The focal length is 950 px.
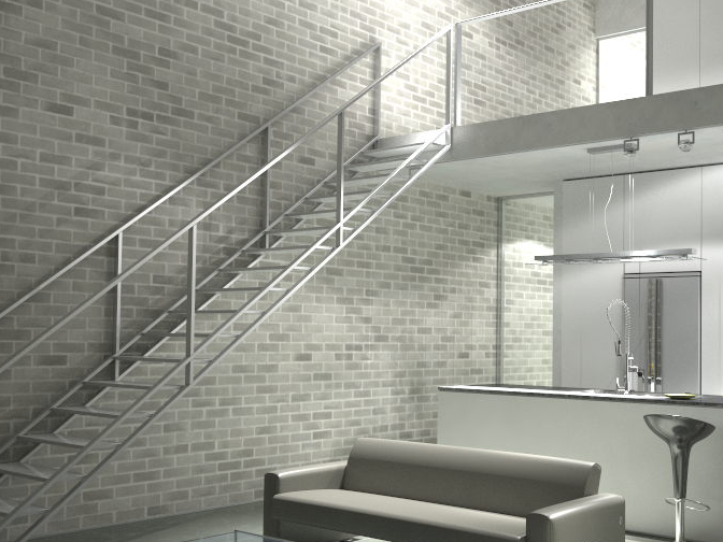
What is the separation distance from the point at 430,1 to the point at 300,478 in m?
5.79

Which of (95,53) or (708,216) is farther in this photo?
(708,216)

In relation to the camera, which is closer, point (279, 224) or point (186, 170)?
point (186, 170)

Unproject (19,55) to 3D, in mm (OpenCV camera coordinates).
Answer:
(-2300, -1451, 6535)

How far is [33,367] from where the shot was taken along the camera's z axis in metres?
6.52

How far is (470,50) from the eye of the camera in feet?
34.5

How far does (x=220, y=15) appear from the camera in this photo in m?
7.86

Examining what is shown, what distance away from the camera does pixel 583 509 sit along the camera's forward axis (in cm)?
492

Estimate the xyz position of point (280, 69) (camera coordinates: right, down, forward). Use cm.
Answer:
(-70, -175, 835)

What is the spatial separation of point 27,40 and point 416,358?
4832mm

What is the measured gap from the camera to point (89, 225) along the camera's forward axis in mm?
6884

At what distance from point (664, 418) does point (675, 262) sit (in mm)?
3008

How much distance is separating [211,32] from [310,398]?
3.22 metres

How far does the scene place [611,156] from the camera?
27.3ft

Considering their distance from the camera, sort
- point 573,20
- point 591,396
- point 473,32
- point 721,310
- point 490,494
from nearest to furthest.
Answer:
point 490,494, point 591,396, point 721,310, point 473,32, point 573,20

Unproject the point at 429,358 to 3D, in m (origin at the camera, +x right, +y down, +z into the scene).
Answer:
(0.71, 0.91, 9.80)

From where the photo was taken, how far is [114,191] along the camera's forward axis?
277 inches

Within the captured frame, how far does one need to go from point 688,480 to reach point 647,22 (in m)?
3.51

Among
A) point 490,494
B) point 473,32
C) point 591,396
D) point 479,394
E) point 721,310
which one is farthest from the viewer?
point 473,32

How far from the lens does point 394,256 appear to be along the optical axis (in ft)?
30.9

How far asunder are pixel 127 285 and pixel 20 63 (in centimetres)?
170

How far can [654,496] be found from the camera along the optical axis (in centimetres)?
673

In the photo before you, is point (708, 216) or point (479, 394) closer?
point (479, 394)
